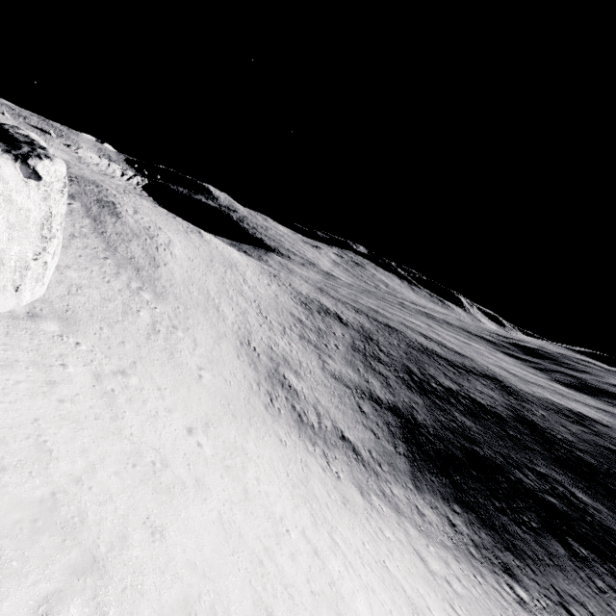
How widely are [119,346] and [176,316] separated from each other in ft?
34.1

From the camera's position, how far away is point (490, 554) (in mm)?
28266

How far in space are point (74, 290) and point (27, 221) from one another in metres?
7.16

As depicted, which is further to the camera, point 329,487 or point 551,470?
point 551,470

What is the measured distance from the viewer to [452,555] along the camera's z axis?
25844 millimetres

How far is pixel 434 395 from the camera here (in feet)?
181

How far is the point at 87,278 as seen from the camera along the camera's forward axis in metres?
23.2

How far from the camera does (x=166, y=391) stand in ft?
62.7

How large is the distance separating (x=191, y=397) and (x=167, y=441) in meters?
6.48

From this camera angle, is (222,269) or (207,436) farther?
(222,269)

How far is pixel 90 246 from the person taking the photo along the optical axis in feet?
90.1

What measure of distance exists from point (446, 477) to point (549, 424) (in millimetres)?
36996

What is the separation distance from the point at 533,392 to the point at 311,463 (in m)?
76.6

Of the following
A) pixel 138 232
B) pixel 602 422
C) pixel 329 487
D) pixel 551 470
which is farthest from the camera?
pixel 602 422

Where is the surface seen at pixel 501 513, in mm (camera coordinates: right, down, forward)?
(21252, 22518, 33750)

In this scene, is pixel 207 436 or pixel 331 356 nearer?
pixel 207 436

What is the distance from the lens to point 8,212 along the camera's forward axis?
13.3 metres

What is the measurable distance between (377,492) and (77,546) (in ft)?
91.2

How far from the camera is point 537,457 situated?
46562mm

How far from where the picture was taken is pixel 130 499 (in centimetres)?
973

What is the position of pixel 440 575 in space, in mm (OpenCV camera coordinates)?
(9581, 19336, 22297)

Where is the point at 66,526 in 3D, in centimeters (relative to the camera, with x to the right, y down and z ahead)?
(-586, 532, 748)

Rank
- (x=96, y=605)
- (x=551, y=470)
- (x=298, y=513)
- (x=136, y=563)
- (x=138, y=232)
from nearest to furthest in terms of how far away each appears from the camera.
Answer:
(x=96, y=605) < (x=136, y=563) < (x=298, y=513) < (x=138, y=232) < (x=551, y=470)
